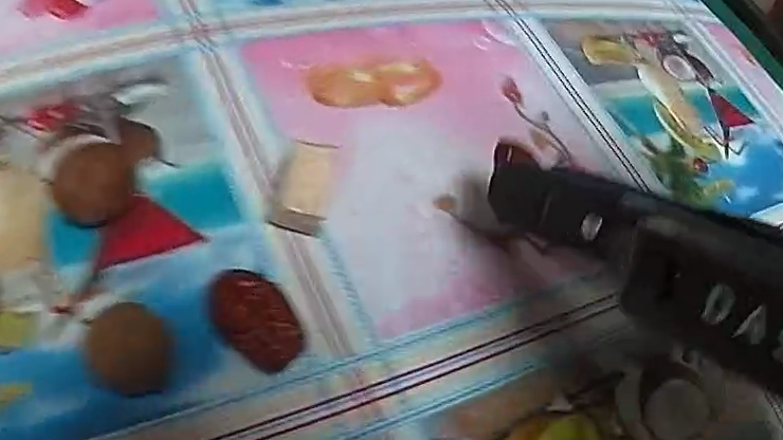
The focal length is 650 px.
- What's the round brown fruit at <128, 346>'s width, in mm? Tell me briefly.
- About 22 mm across.
